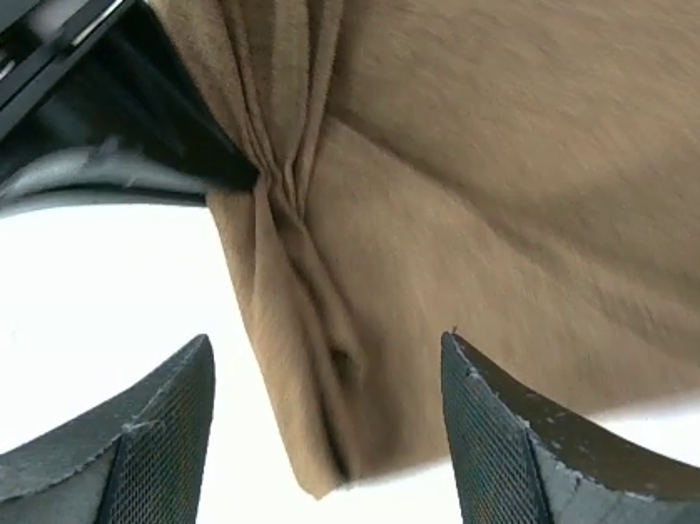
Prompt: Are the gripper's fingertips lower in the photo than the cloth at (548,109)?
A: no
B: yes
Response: B

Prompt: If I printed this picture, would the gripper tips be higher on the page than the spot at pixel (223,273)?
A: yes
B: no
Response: B

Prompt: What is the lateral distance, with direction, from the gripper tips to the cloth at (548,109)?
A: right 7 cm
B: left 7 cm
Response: A

